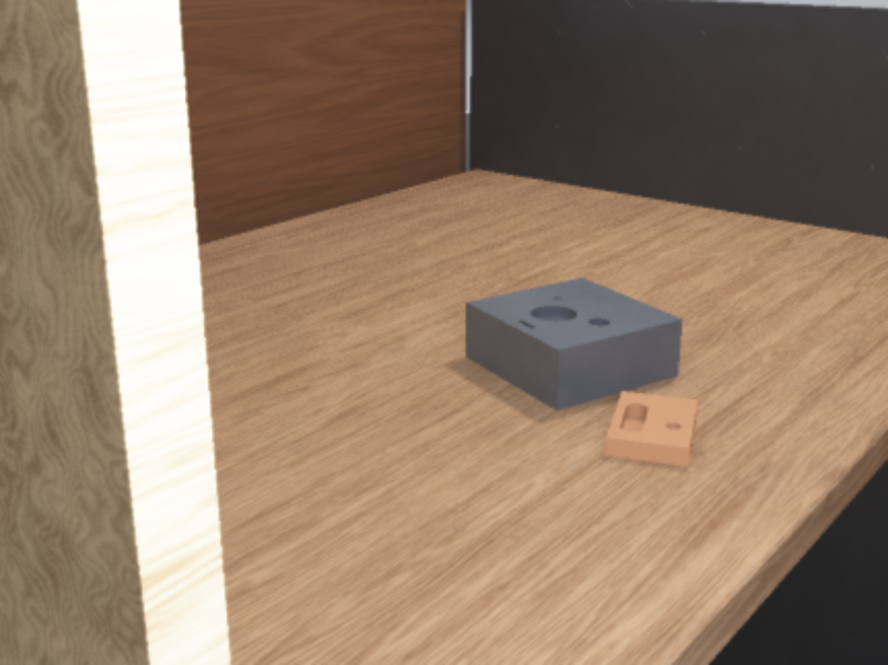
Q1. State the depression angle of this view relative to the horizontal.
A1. About 21°.

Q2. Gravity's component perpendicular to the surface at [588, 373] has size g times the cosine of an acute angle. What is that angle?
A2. About 90°.

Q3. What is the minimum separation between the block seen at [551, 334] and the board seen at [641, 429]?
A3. About 0.020 metres.

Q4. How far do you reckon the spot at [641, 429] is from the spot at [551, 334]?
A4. About 0.093 metres.

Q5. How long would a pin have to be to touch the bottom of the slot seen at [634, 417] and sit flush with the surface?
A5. About 0.009 metres.

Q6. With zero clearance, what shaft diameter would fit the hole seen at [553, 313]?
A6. About 0.034 metres.

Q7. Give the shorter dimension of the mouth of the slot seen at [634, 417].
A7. About 0.015 metres.

